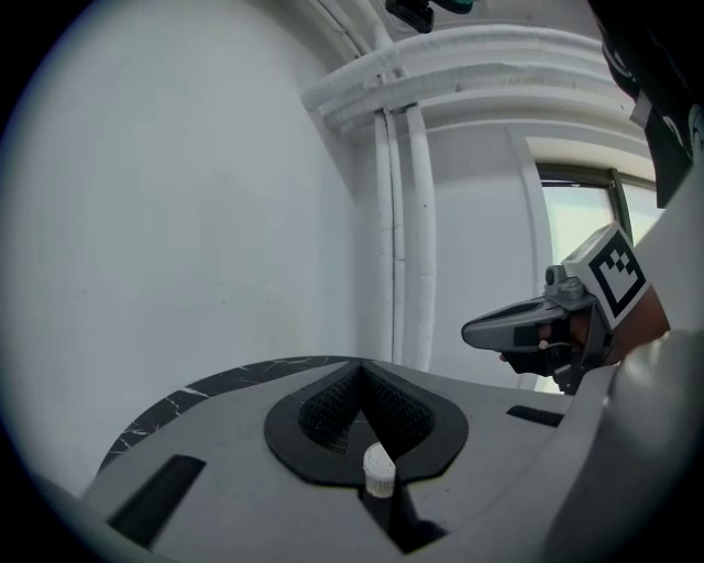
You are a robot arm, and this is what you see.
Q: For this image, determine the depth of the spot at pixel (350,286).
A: Roughly 101.1 cm.
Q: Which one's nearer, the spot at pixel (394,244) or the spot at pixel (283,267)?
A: The spot at pixel (283,267).
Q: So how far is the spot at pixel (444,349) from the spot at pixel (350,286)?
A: Roughly 65.4 cm.
